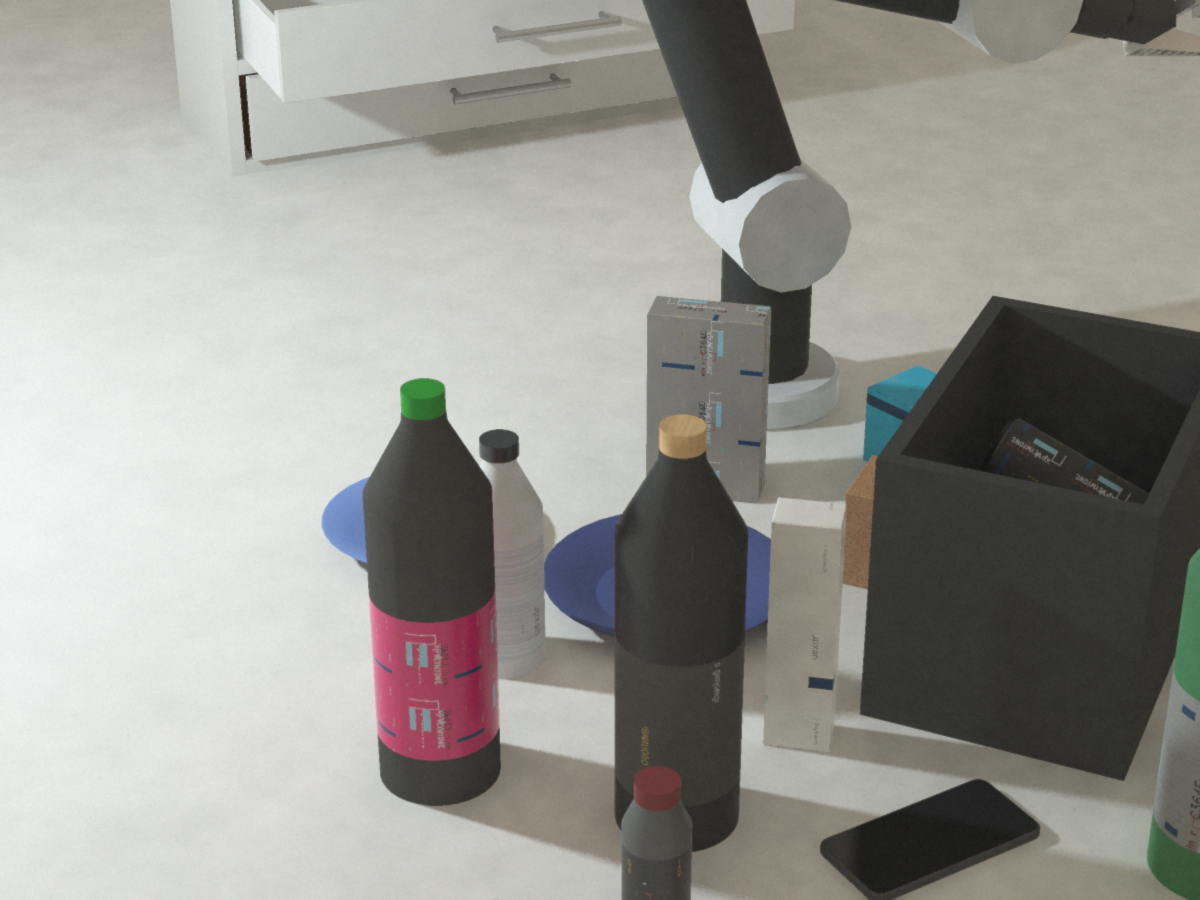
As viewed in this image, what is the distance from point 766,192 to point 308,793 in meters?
0.695

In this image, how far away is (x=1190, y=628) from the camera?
1.426 m

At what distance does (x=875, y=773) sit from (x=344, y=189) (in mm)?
1222

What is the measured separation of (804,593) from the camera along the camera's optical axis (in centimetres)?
158.5

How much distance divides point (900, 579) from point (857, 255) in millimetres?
872

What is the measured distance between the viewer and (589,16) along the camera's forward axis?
8.368 ft

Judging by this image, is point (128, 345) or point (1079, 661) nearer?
point (1079, 661)

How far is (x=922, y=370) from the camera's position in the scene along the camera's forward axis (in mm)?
2024

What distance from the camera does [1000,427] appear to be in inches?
73.08

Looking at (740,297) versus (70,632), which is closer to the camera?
(70,632)

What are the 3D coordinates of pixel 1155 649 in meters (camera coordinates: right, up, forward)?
(0.404, -0.145, 1.631)

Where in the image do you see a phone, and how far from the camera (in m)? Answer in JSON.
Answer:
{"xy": [929, 840], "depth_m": 1.544}

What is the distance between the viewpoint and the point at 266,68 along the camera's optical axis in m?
2.501

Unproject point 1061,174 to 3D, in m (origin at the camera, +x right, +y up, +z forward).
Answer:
(0.543, 0.324, 2.636)

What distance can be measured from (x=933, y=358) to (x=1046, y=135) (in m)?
0.649

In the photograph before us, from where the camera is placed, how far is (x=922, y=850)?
5.034ft

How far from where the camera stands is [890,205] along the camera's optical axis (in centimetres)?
255.5

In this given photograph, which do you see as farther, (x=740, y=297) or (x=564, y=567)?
(x=740, y=297)
